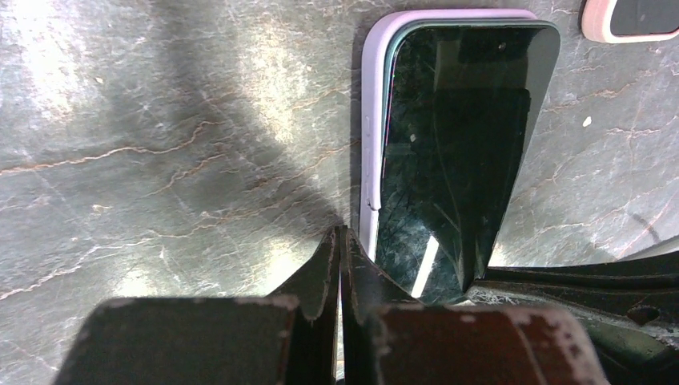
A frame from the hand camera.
Input: Range to the spot at pixel x=611, y=50? Roughly is fine.
Output: 177 millimetres
Input: Could you estimate how far the case at x=371, y=120 is from the camera? Roughly is fine.
Output: 123 millimetres
Input: need distance the case at x=371, y=120 to the spot at pixel x=209, y=263
Roughly is fine.
Output: 81 millimetres
